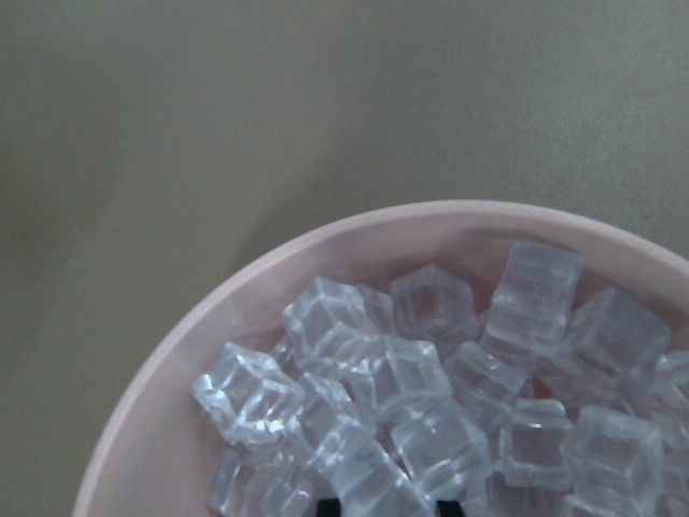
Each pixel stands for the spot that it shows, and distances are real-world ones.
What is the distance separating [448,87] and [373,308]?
0.122 meters

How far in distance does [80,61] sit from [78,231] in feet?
0.310

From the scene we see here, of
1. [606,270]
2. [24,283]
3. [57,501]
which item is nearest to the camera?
[606,270]

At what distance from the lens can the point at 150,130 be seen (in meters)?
0.258

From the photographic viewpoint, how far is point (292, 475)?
18.2 cm

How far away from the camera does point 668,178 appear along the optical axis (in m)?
0.227

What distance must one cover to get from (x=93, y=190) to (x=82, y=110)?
46 mm

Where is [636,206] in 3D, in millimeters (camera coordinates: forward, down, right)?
(226, -23, 132)

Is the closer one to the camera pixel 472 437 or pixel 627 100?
pixel 472 437

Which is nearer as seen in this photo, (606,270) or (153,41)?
(606,270)

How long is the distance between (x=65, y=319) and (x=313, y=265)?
137 mm

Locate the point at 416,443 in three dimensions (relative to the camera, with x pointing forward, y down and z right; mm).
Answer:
(174, 65, 25)

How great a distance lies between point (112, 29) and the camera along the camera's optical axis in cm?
27.1

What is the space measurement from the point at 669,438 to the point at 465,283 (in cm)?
8.7

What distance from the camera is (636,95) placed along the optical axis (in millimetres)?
235

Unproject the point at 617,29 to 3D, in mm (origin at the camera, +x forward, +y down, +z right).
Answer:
(242, -111, 132)

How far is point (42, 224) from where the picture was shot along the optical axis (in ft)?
0.838

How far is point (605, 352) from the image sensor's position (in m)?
0.179

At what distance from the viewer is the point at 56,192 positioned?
0.258 m

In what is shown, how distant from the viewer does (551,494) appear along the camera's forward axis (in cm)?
17.1

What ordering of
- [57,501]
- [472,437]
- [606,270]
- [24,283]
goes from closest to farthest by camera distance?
[472,437] < [606,270] < [57,501] < [24,283]

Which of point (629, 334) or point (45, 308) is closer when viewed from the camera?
point (629, 334)

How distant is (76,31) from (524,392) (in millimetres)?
290
